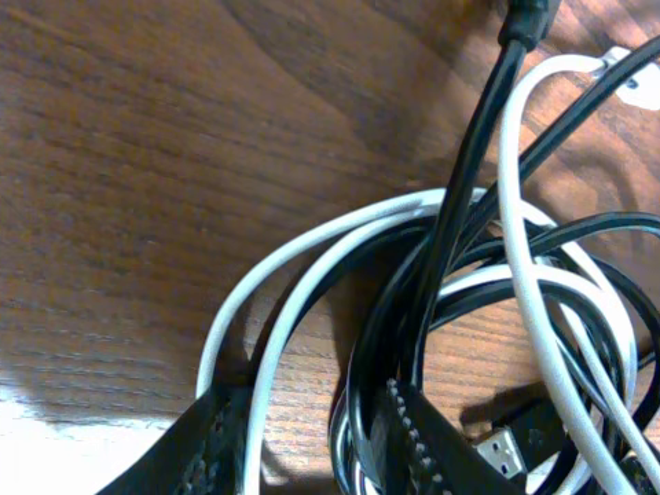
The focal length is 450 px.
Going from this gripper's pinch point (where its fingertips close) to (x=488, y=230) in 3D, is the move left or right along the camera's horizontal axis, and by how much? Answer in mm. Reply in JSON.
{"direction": "right", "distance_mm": 43}

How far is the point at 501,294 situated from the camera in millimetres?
110

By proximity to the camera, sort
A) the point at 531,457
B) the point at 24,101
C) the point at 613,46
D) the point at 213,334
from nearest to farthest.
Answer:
the point at 24,101 → the point at 213,334 → the point at 613,46 → the point at 531,457

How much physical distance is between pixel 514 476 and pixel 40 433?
0.129 m

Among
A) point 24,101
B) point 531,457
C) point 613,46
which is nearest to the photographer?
point 24,101

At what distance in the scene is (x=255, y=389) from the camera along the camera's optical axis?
0.094 meters

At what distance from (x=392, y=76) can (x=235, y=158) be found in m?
0.035

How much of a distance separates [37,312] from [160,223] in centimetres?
2.6

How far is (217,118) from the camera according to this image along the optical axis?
7.7cm

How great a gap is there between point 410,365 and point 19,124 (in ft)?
0.282

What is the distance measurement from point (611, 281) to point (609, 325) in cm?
1.5

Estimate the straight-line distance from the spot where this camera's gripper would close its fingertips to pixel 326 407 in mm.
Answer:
15

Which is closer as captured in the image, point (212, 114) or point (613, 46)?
point (212, 114)

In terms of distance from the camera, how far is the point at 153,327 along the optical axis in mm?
84

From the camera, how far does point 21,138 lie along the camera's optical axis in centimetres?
6.6

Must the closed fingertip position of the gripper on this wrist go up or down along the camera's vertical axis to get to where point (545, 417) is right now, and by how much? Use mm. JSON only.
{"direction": "down", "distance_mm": 19}

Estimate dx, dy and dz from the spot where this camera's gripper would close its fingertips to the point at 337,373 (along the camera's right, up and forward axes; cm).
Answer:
(0.6, 0.4, 1.2)

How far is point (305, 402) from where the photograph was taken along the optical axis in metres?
0.105

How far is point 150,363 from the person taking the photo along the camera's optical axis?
0.086 m

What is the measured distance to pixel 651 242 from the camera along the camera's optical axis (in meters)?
0.144

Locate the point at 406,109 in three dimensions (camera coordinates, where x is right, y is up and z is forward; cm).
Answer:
(1.6, 2.8, 9.2)

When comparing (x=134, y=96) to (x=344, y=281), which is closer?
(x=134, y=96)

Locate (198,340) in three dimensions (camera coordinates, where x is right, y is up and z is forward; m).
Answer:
(-0.026, -0.019, 0.089)

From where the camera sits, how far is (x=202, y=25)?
0.072 metres

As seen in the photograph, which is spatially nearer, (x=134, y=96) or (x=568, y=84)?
(x=134, y=96)

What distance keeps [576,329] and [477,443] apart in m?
0.045

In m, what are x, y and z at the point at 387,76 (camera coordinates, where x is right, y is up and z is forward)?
(0.011, 0.034, 0.088)
